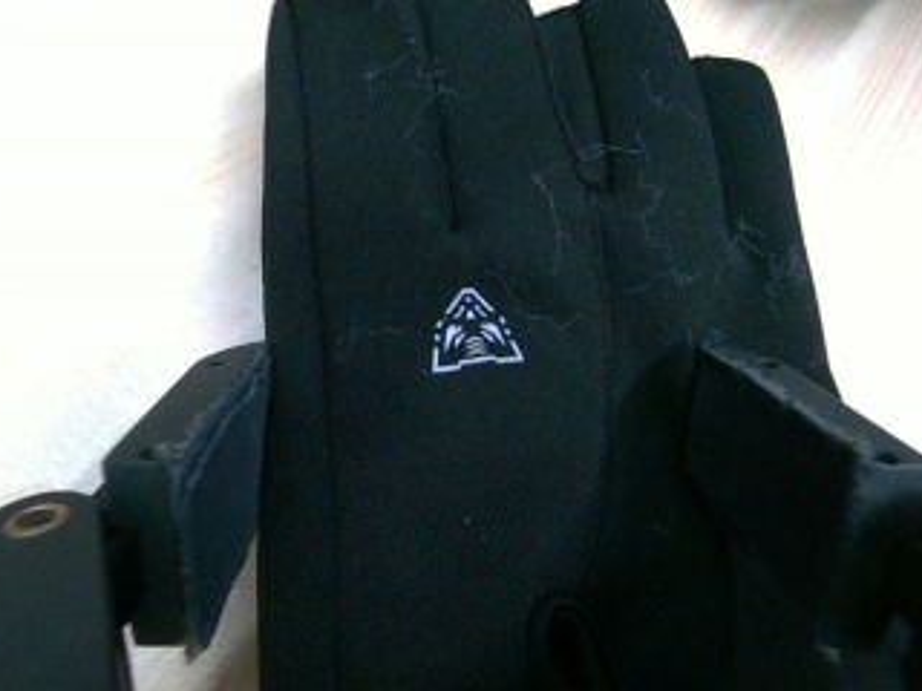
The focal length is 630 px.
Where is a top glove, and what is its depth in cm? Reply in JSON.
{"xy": [494, 358], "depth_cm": 9.6}
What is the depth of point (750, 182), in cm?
12.1
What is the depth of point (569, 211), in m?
0.11
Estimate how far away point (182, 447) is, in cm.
6.7
